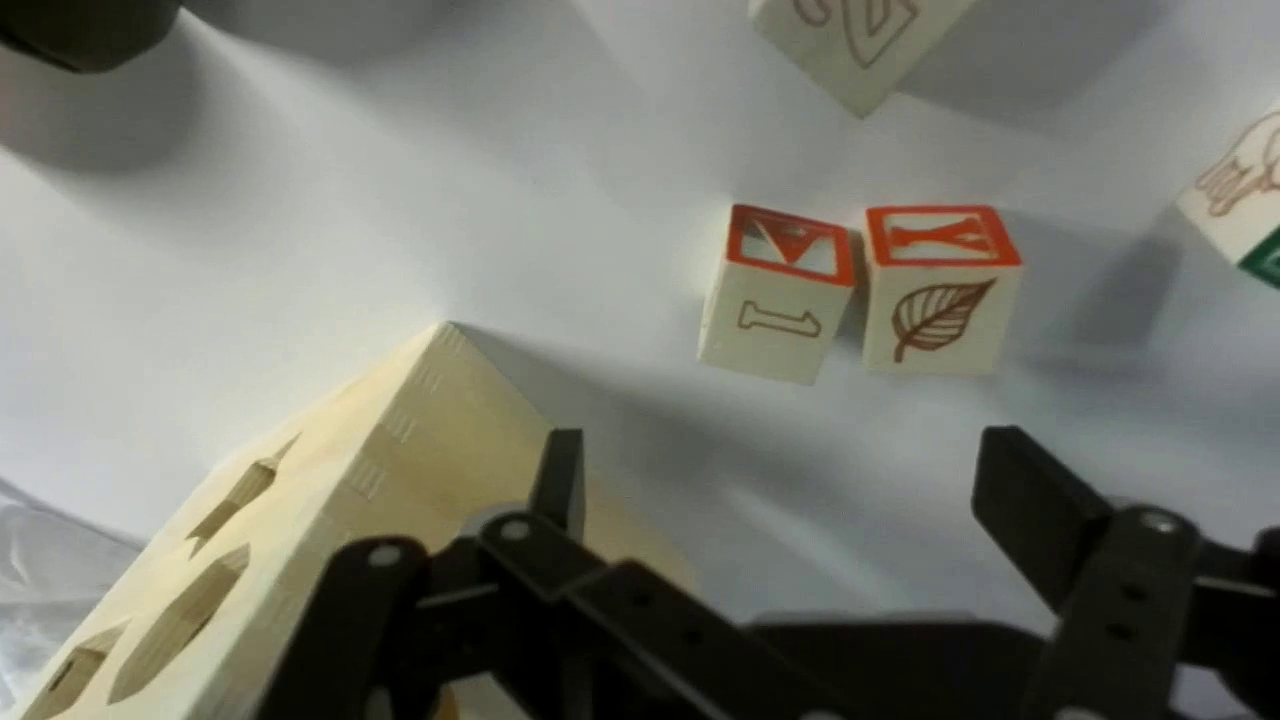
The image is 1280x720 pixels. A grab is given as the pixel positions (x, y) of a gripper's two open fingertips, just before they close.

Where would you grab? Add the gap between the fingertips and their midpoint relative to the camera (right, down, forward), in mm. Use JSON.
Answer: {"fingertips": [[869, 392], [1025, 113]], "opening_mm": 82, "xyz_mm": [72, -23, 182]}

